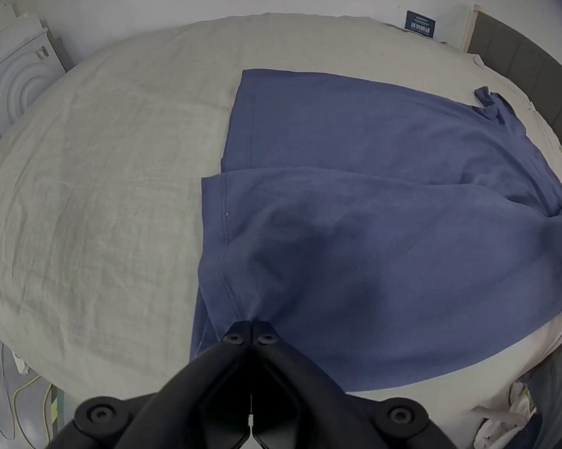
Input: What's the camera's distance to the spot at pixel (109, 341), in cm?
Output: The depth of the spot at pixel (109, 341) is 10.3 centimeters.
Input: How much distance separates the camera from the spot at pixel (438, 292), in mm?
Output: From the viewpoint of this photo, the spot at pixel (438, 292) is 135 millimeters away.
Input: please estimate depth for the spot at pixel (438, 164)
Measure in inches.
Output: From the lens, the spot at pixel (438, 164) is about 7.4 inches away.
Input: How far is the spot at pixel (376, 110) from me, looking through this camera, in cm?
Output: Measured from the camera, the spot at pixel (376, 110) is 22.3 centimeters away.
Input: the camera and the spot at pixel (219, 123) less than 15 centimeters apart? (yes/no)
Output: No
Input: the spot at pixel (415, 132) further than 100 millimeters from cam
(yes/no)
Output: Yes
